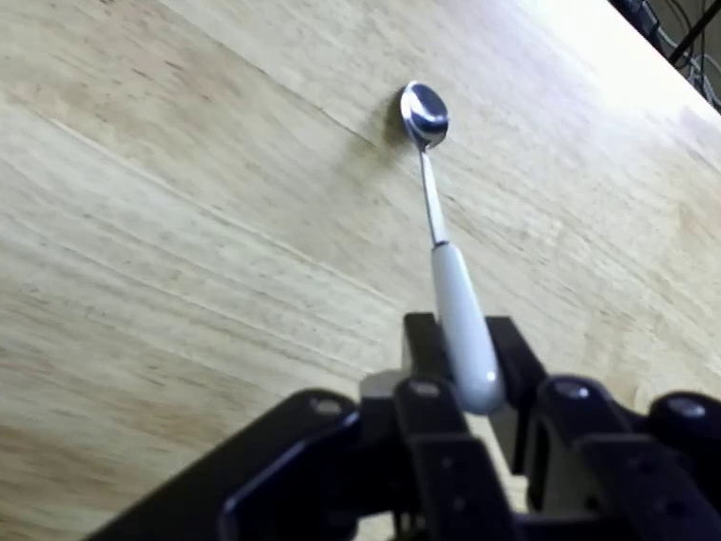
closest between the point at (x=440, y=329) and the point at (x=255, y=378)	the point at (x=440, y=329)
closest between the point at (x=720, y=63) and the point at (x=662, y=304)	the point at (x=662, y=304)
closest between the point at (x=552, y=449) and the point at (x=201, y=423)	the point at (x=552, y=449)
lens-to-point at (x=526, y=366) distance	14.1 cm
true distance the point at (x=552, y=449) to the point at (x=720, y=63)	184.1 cm
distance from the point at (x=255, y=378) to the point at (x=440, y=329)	9.9 cm
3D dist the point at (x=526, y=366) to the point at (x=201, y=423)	12.4 cm
